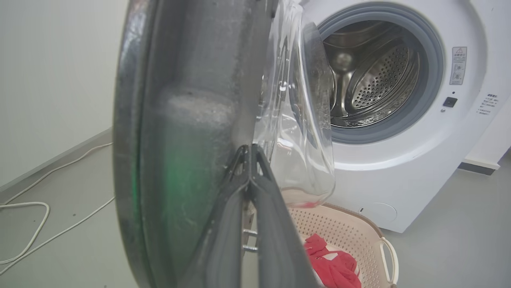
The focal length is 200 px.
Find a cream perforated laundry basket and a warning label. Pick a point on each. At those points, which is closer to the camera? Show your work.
Cream perforated laundry basket: pixel (348, 231), depth ≈ 58.3 cm
Warning label: pixel (458, 50), depth ≈ 38.9 cm
Comparison: 38.9 < 58.3
Answer: warning label
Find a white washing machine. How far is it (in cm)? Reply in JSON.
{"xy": [417, 51], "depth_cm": 42.6}
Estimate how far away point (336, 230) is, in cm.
60.1
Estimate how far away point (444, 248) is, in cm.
64.3
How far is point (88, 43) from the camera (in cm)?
75.3
